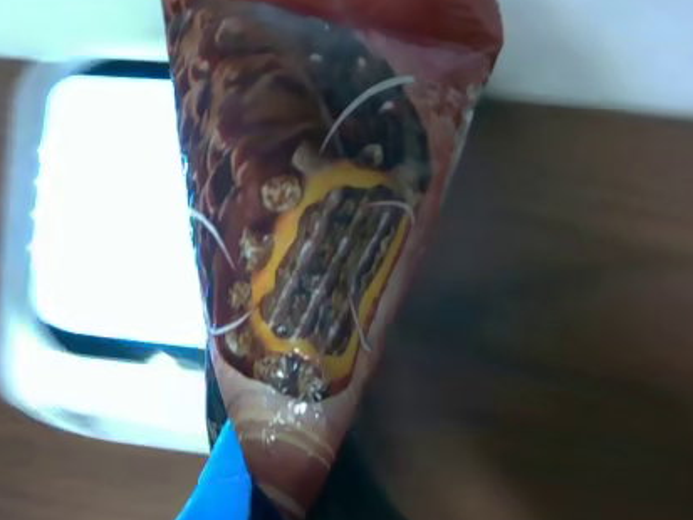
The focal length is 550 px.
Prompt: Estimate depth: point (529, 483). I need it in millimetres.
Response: roughly 203 mm

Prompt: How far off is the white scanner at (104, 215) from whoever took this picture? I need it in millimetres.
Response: roughly 143 mm

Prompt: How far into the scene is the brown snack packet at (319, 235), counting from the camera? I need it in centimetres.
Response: roughly 8.6 cm

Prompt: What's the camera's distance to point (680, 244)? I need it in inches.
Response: roughly 9.3 in

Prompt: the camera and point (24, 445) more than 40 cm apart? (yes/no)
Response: no

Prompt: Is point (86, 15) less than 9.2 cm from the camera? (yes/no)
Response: no

